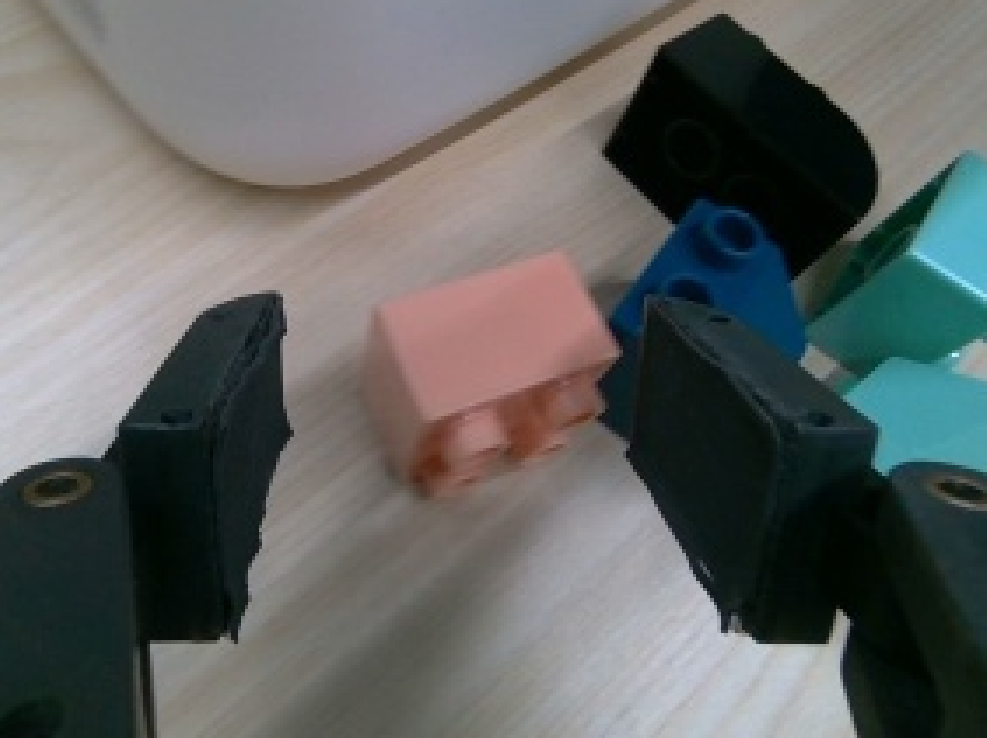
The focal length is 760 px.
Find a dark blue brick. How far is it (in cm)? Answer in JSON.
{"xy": [708, 267], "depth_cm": 10.8}
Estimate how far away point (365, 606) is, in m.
0.120
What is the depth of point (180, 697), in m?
0.111
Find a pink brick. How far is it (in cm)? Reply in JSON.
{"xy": [495, 369], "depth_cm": 9.1}
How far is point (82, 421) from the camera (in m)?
0.128
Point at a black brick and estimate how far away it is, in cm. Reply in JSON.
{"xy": [740, 138], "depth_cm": 13.8}
